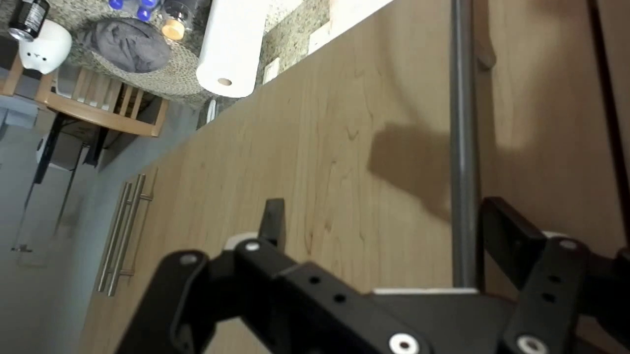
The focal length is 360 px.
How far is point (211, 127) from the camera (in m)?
0.50
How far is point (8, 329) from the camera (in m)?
3.38
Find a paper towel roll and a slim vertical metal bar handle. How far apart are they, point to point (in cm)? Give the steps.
Paper towel roll: pixel (235, 28), depth ~ 98.2 cm
Slim vertical metal bar handle: pixel (141, 176), depth ~ 69.5 cm
Gap across the image ~ 42.0 cm
Depth gap = 98.2 - 69.5 = 28.7 cm
Straight-line distance = sqrt(gap across the image**2 + depth gap**2) = sqrt(42.0**2 + 28.7**2) = 50.9 cm
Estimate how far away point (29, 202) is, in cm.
359.1
